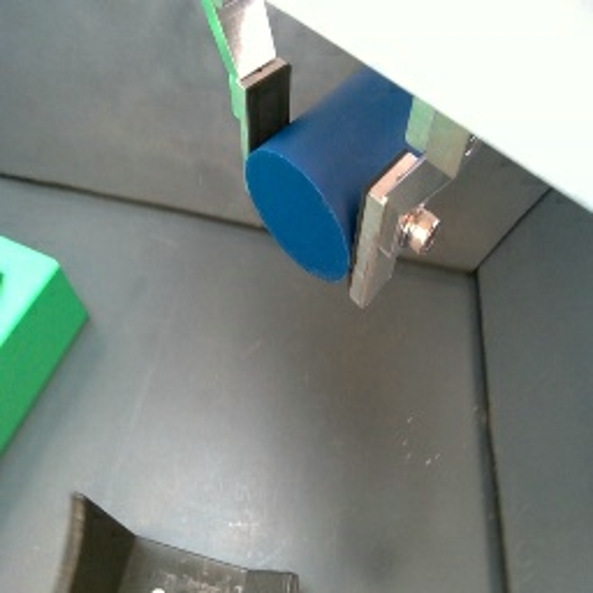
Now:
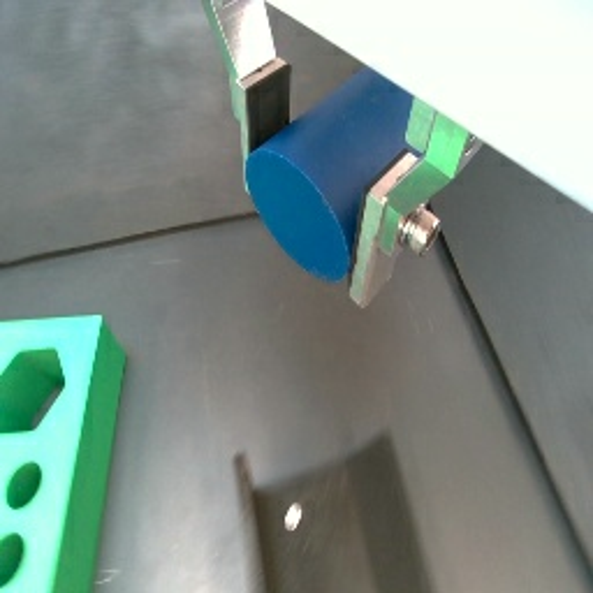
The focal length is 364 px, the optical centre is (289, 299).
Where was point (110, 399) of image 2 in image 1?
[45, 351]
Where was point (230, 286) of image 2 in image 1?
[213, 293]
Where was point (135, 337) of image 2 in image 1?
[104, 301]
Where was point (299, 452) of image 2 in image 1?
[205, 522]
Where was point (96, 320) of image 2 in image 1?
[48, 264]
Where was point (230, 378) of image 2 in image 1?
[170, 393]
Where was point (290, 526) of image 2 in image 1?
out of view
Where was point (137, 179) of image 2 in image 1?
[159, 146]
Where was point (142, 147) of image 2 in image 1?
[170, 114]
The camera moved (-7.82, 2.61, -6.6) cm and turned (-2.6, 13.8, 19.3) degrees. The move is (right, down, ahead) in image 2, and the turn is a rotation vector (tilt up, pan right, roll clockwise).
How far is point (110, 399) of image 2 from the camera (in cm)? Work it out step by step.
Same point in image 1: (45, 351)
Lens distortion: small, but non-square pixels can throw off triangulation
Depth ≈ 28.6 cm
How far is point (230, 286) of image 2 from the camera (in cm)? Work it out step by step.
Same point in image 1: (213, 293)
Lens distortion: small
With the camera's turn undone = (213, 293) rotated by (2.6, -13.8, -19.3) degrees = (116, 319)
Shift in x = 116 - 230 = -114 px
Pixels from centre = 116 - 289 = -173 px
Depth = (focal length * move right - pixels from centre * move ahead) / shift = (364 * (-7.82) - (-173) * (-6.6)) / (-114) = (-2846.48 - 1141.8) / (-114) = -3988.28 / (-114) = 35.0 cm
